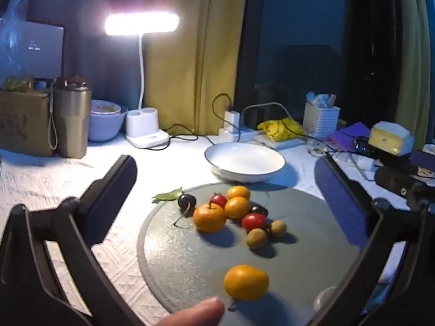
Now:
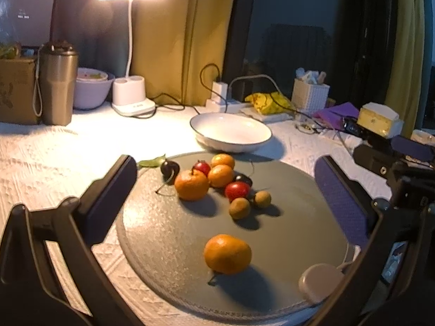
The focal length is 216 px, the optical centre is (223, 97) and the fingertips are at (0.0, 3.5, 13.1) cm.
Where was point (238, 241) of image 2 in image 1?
[257, 270]
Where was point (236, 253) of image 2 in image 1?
[254, 282]
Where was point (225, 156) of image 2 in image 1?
[240, 188]
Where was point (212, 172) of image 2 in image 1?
[229, 204]
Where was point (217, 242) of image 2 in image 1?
[237, 273]
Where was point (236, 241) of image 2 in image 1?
[255, 270]
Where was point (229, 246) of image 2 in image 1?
[248, 276]
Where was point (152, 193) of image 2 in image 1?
[171, 226]
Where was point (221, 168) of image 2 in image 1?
[237, 200]
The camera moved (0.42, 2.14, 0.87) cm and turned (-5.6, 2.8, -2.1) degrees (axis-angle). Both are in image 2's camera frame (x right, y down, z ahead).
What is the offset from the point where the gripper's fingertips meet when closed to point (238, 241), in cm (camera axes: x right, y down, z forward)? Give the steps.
Match in image 1: (257, 270)
Lens distortion: too large to triangulate
Estimated depth ≈ 15.7 cm
Right of the camera ≈ 1.3 cm
Down from the camera ≈ 12.6 cm
Offset = (right, down, depth) - fingertips = (1.3, 12.6, 15.7) - (0.0, 3.5, 13.1) = (1.3, 9.1, 2.6) cm
Between the fingers? no
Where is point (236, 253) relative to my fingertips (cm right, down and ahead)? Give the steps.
Match in image 1: (254, 282)
Lens distortion: too large to triangulate
Estimated depth ≈ 14.6 cm
Right of the camera ≈ 1.0 cm
Down from the camera ≈ 13.1 cm
Offset = (right, down, depth) - fingertips = (1.0, 13.1, 14.6) - (0.0, 3.5, 13.1) = (1.0, 9.6, 1.5) cm
Between the fingers? no
